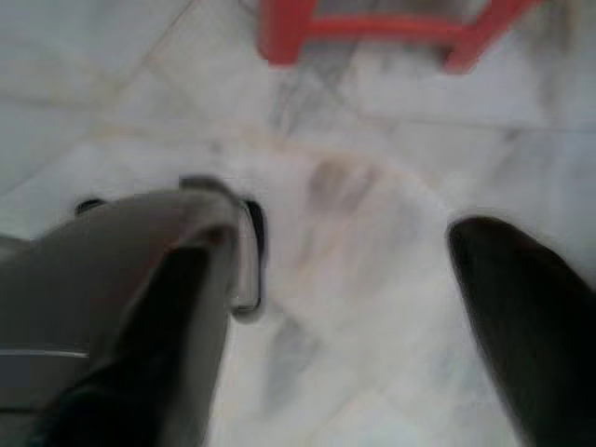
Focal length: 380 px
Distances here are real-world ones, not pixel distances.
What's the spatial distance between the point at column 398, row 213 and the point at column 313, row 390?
13.4 inches.
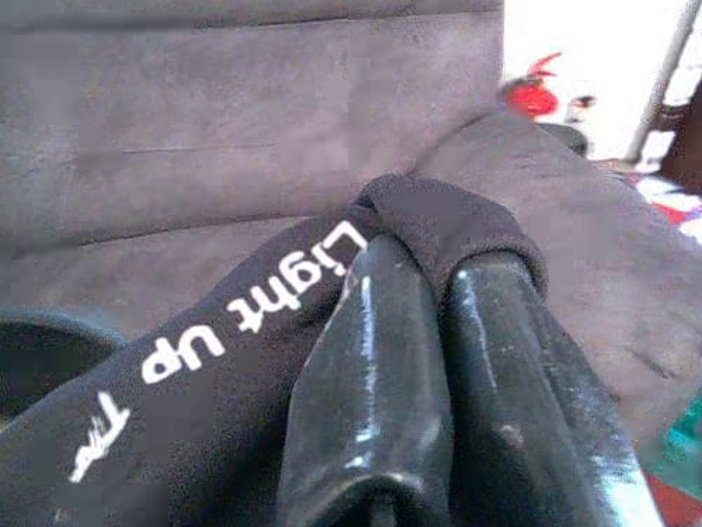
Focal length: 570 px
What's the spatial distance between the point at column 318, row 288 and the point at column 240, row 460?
1.3 inches.
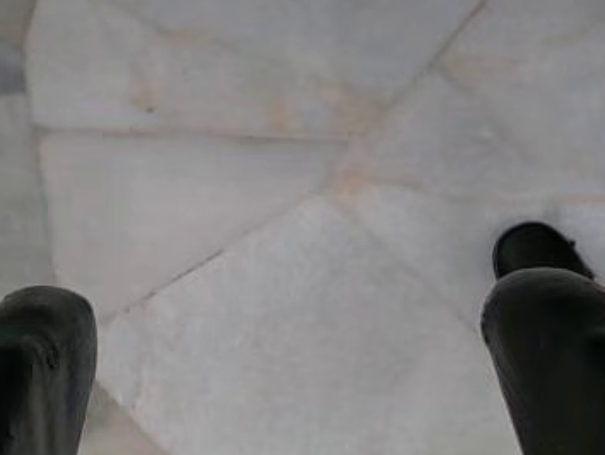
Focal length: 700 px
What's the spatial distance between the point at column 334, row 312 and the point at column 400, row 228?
3.9 inches.
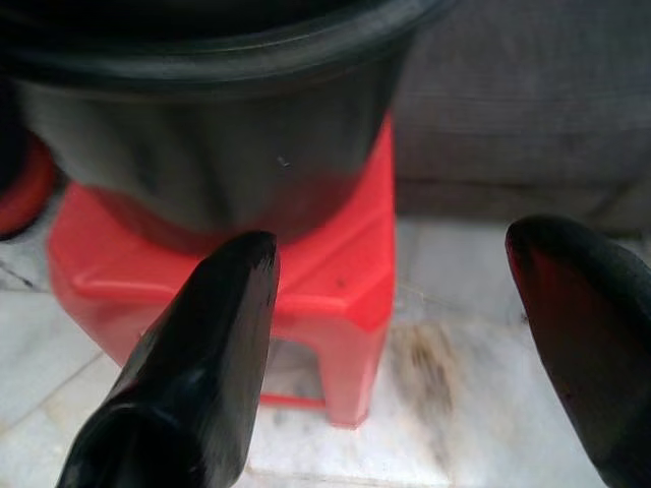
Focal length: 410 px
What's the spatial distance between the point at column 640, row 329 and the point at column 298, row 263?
9.6 inches.
